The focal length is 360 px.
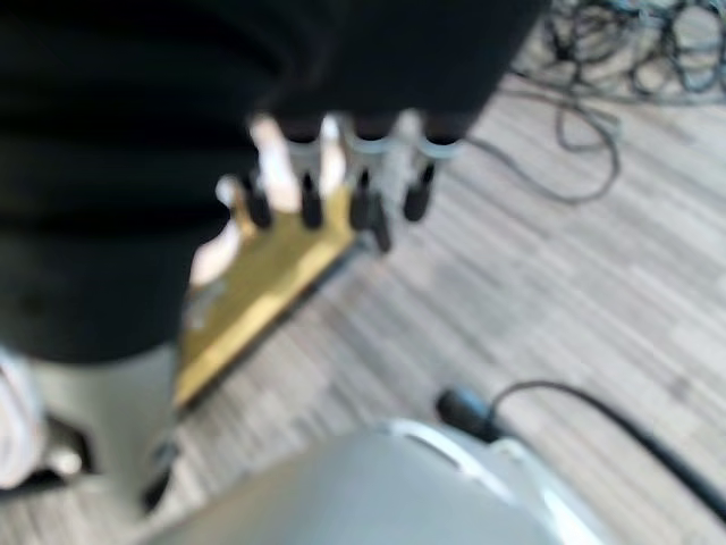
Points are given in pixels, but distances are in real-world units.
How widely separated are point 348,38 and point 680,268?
742mm

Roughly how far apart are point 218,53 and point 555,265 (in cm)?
67.5

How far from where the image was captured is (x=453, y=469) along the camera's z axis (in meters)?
0.181

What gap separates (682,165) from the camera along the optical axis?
2.045ft

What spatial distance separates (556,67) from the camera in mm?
726

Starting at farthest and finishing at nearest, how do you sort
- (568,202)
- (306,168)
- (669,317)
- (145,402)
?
(568,202)
(669,317)
(306,168)
(145,402)

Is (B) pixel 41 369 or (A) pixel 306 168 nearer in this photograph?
(B) pixel 41 369

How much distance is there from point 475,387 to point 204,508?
53.8cm

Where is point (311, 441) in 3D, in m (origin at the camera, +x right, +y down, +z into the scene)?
(-0.059, 0.256, 0.609)

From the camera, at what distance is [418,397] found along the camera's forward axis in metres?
0.593

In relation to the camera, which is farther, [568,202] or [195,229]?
[568,202]

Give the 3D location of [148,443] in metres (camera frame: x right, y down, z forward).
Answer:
(-0.060, 0.046, 0.109)

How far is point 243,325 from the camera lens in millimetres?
588

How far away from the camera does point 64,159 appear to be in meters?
0.053

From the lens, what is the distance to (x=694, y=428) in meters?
0.516

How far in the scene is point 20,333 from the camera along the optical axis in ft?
0.227

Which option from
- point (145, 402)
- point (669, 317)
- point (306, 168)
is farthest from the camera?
point (669, 317)

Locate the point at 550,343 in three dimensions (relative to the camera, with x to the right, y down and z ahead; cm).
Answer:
(33.0, 8.6, 58.1)

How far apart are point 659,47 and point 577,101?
0.200m

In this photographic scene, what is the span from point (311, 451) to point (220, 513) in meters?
0.049

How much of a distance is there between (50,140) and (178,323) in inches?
2.07

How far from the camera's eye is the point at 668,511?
493mm
